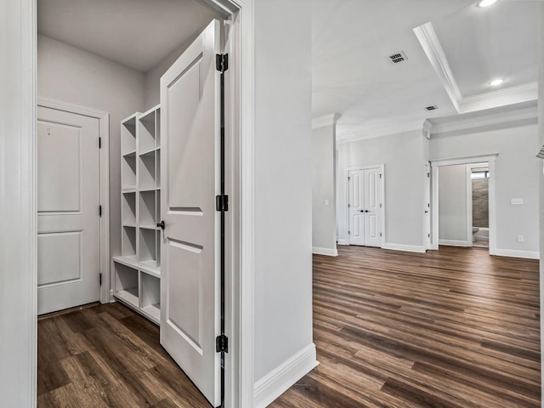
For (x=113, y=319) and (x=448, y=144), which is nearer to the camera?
(x=113, y=319)

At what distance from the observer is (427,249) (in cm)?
629

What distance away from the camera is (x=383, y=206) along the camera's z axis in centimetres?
650

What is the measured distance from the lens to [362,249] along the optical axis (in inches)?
253

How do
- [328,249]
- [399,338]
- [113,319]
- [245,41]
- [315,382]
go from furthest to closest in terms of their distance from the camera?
[328,249] → [113,319] → [399,338] → [315,382] → [245,41]

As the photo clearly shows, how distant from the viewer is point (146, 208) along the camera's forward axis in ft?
9.67

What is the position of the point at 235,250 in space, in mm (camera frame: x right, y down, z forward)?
(-178, 228, 1314)

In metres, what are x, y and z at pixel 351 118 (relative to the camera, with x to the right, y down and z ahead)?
(1.75, -1.88, 5.90)

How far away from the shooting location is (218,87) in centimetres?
139

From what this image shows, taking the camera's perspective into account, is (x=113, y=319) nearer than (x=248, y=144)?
No

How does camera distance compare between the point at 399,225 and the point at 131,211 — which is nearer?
the point at 131,211

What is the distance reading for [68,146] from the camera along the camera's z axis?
281 centimetres

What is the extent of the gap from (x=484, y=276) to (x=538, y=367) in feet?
8.62

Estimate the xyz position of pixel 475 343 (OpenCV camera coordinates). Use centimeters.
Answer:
(155, 107, 204)

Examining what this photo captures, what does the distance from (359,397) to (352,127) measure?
6.06m

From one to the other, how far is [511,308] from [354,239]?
4.40 meters

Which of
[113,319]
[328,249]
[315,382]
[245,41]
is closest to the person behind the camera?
[245,41]

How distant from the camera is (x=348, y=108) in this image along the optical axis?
5293mm

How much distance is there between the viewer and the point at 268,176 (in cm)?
147

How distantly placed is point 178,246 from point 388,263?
415cm

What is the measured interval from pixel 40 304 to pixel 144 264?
40.1 inches

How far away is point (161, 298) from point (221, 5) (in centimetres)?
185

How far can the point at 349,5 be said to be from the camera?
2.51 meters
